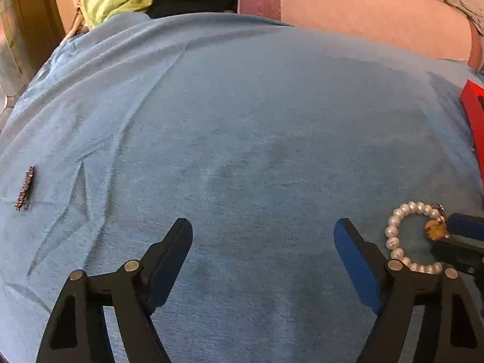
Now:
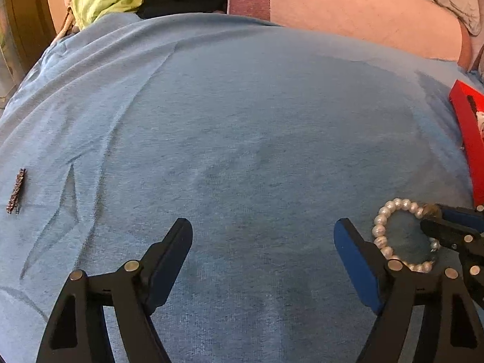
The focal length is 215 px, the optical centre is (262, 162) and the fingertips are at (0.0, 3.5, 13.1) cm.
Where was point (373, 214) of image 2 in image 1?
[384, 216]
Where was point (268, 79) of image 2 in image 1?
[280, 79]
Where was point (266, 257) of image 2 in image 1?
[278, 258]
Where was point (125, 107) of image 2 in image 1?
[137, 105]
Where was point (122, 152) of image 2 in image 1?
[134, 150]
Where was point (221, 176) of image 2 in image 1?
[233, 175]
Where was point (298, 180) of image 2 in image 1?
[310, 181]
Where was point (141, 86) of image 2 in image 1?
[152, 85]
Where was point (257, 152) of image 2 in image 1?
[269, 152]
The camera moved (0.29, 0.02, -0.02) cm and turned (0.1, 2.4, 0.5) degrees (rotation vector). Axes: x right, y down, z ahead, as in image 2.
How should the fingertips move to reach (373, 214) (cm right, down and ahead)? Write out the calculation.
Match in image 1: (384, 216)
Lens distortion: too large to triangulate
Depth by eye: about 14.8 cm
Right of the camera: about 8.6 cm
Down from the camera: about 4.0 cm
Offset = (right, down, depth) - fingertips = (8.6, 4.0, 14.8) - (0.0, 3.5, 13.1) = (8.6, 0.5, 1.7) cm
Between the fingers? no
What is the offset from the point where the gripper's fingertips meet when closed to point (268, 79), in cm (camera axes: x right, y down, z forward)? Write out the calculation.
Match in image 1: (280, 79)
Lens distortion: small
Without the rotation = (280, 79) rotated by (-0.1, -2.4, -0.5) degrees = (270, 80)
Parallax in x = 270 - 268 = 2 px, too small to triangulate
Depth by eye: about 24.7 cm
Right of the camera: about 0.7 cm
Down from the camera: about -10.0 cm
Offset = (right, down, depth) - fingertips = (0.7, -10.0, 24.7) - (0.0, 3.5, 13.1) = (0.7, -13.5, 11.6) cm
Between the fingers? no
